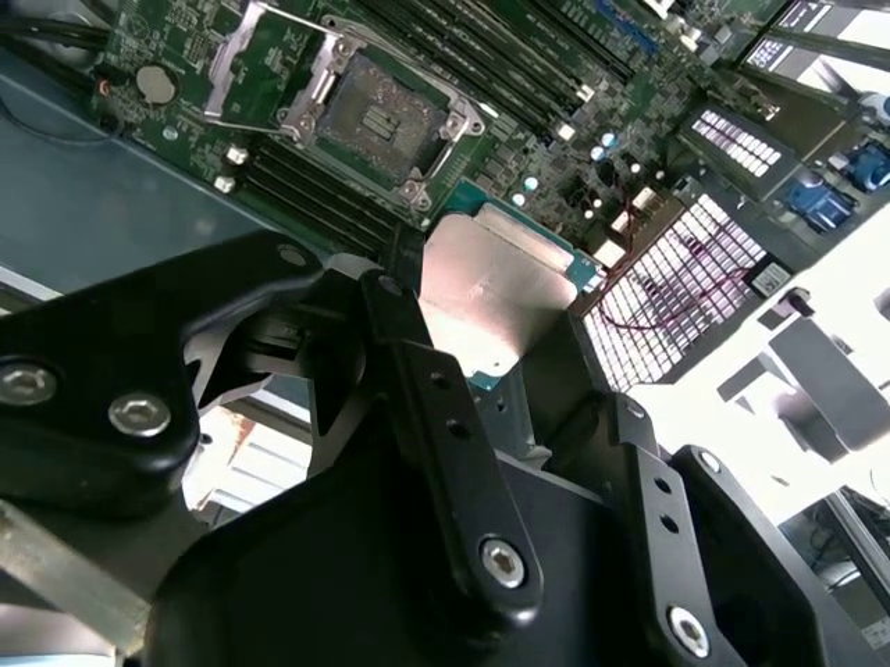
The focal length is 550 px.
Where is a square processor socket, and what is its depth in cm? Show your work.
Pixel: (378, 124)
Edges: (332, 96), (428, 155)
Apparent size = sqrt((428 - 332)^2 + (155 - 96)^2) = 113 px
True size: about 6.2 cm
Depth = focal length * true size / apparent size = 550 * 6.2 / 113 = 30.2 cm
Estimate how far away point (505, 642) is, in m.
0.060
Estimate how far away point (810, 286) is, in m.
0.201
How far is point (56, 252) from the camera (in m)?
0.226
